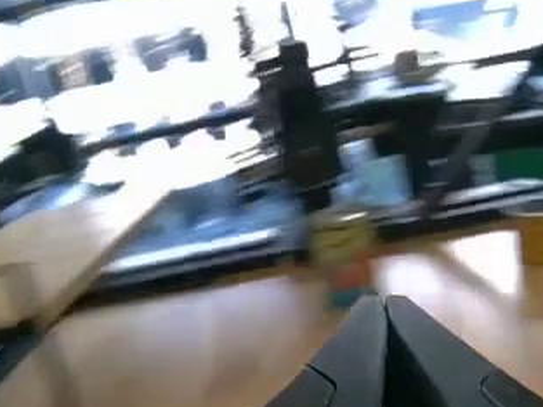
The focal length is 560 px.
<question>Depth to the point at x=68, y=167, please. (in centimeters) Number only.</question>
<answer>209.3</answer>
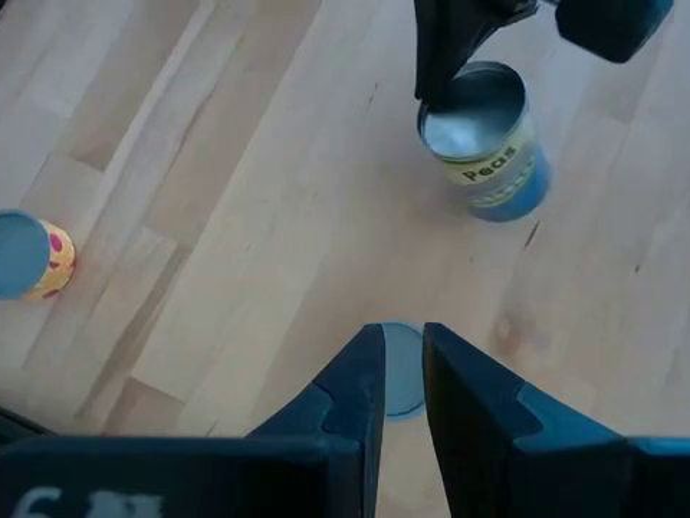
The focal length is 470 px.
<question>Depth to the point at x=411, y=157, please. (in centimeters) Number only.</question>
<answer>37.9</answer>
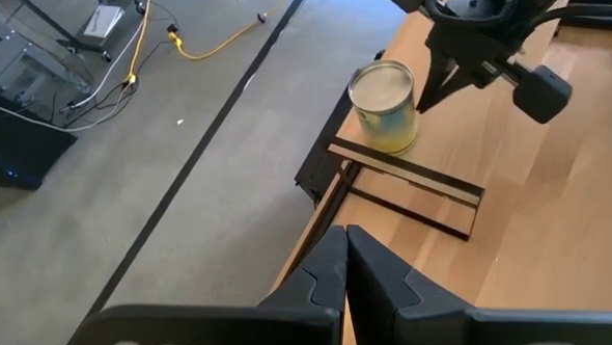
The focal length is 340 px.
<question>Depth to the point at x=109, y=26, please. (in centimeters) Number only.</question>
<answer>279.1</answer>
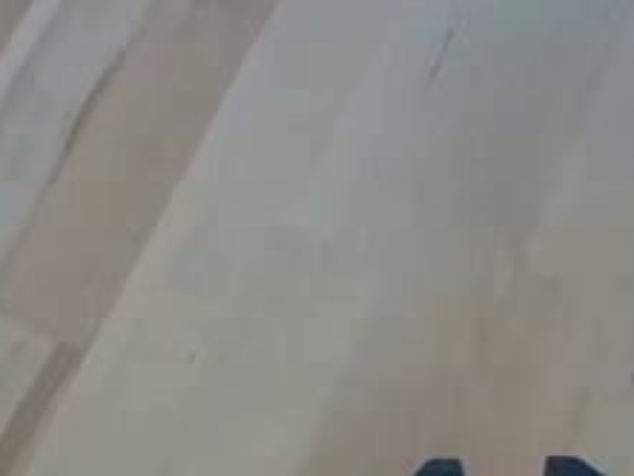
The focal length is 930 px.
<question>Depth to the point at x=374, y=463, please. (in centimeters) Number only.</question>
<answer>35.6</answer>
